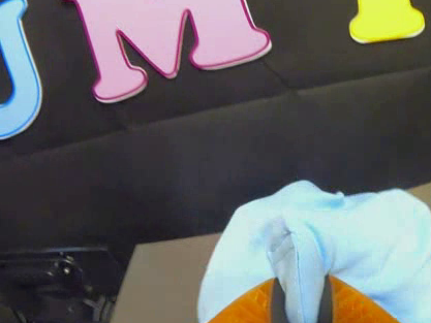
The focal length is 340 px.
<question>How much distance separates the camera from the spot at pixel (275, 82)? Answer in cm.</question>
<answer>It's 58.6 centimetres away.</answer>
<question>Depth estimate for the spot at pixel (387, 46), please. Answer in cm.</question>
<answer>Close to 52.8 centimetres.</answer>
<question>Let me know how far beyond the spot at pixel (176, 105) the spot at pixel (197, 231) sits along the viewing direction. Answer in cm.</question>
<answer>The spot at pixel (197, 231) is farther by 14.6 centimetres.</answer>
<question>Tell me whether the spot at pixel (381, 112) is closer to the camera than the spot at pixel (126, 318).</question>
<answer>nope</answer>
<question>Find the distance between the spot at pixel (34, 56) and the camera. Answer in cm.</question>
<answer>58.2 centimetres or so.</answer>
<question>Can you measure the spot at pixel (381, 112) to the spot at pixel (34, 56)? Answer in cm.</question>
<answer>Roughly 70.8 centimetres.</answer>
